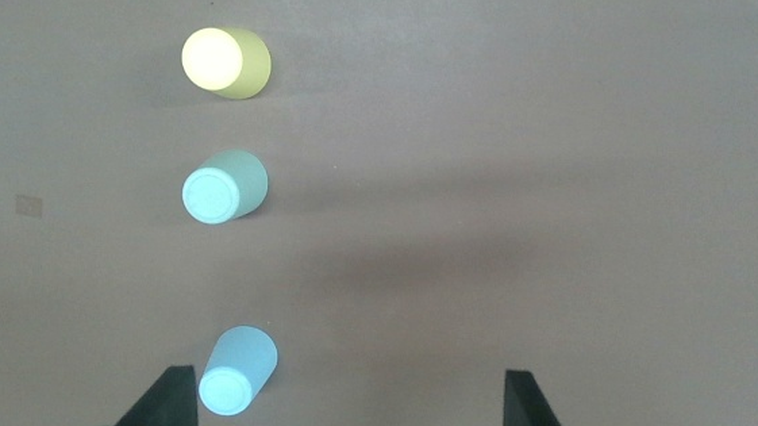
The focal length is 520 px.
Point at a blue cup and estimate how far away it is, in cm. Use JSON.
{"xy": [243, 359], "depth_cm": 56.6}
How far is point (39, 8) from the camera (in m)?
0.553
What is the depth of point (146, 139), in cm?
58.0
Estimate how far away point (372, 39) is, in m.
0.560
